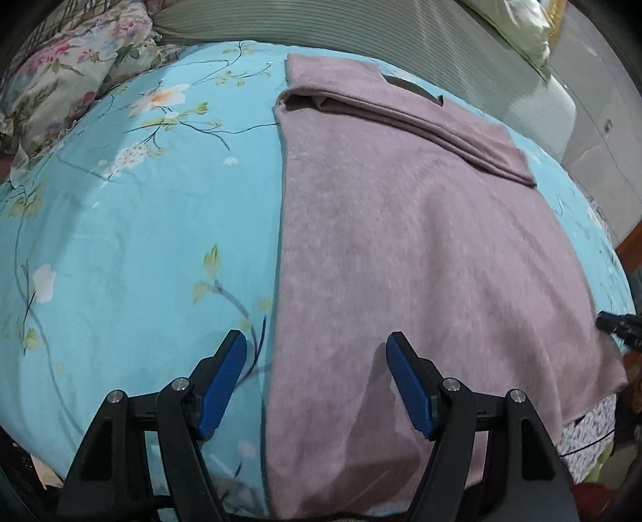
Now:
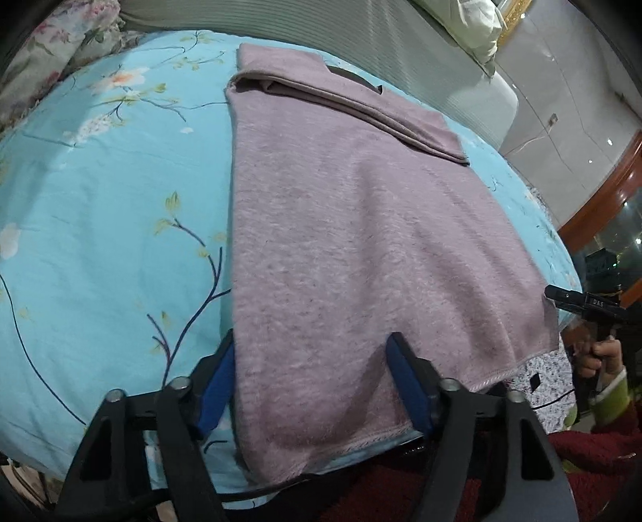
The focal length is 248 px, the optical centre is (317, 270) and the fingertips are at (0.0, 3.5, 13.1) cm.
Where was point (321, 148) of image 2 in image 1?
[382, 181]
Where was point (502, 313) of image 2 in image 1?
[558, 367]
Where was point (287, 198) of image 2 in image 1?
[343, 255]
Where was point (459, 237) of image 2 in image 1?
[527, 282]
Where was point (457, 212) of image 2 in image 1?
[525, 249]
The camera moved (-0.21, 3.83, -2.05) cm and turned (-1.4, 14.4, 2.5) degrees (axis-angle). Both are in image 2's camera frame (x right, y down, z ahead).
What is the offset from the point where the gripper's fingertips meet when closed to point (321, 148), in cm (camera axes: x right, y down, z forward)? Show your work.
In image 1: (382, 181)
Lens distortion: too large to triangulate
Estimated depth: about 23.2 cm
Right of the camera: about 0.4 cm
Down from the camera: about -12.4 cm
Offset = (right, down, depth) - fingertips = (0.4, -12.4, 23.2) - (0.0, 3.5, 13.1) = (0.4, -15.9, 10.1) cm
Is that point where the fingertips would close? no
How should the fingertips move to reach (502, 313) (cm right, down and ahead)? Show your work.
In image 1: (558, 367)
Lens distortion: too large to triangulate
Estimated depth: about 20.7 cm
Right of the camera: about 19.7 cm
Down from the camera: about 4.5 cm
Offset = (right, down, depth) - fingertips = (19.7, 4.5, 20.7) - (0.0, 3.5, 13.1) = (19.7, 1.0, 7.6) cm
Is that point where the fingertips would close? no
